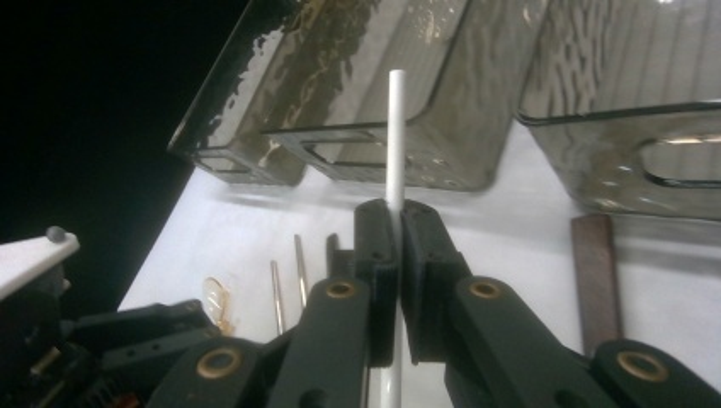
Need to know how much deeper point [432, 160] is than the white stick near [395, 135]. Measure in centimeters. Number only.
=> 9.5
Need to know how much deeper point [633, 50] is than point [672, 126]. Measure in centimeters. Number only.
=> 9.1
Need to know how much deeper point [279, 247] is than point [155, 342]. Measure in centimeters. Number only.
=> 15.6
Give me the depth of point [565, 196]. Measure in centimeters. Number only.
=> 18.7
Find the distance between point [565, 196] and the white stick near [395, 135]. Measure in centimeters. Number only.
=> 12.7
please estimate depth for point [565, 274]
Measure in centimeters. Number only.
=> 17.1
